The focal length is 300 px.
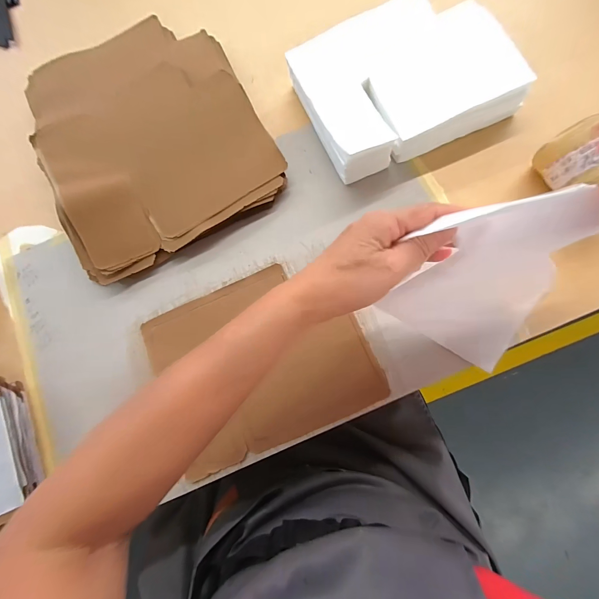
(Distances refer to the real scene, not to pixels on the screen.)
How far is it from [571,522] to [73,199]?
1376 mm

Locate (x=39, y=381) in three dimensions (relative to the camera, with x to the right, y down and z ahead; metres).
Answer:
(-0.317, 0.100, 0.343)

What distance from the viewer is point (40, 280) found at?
369mm

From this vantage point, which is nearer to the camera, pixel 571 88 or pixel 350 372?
pixel 350 372

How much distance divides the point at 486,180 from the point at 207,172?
0.338 m

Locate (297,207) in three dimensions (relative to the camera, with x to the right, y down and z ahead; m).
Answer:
(-0.004, -0.115, 0.385)

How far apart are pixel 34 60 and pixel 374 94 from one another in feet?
1.626

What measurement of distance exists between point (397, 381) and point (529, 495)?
3.145ft

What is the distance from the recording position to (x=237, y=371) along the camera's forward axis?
7.78 inches

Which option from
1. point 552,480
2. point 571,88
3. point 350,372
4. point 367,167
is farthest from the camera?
point 552,480

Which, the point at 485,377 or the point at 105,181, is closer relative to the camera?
the point at 105,181

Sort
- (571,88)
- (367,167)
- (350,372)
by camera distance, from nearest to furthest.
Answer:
(350,372)
(367,167)
(571,88)

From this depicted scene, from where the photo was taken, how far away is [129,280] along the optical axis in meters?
0.362

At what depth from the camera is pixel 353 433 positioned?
0.410 metres

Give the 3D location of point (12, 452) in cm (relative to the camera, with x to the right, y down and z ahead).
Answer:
(-29.6, 15.8, 28.4)

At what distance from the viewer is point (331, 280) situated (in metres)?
0.206

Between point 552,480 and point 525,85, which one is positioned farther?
point 552,480

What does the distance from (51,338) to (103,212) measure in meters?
0.171

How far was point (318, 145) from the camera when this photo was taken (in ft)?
1.328

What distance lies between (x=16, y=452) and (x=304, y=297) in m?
0.351

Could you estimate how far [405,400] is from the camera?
0.452 metres

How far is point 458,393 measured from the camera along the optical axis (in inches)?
40.73

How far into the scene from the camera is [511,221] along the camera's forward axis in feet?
0.764
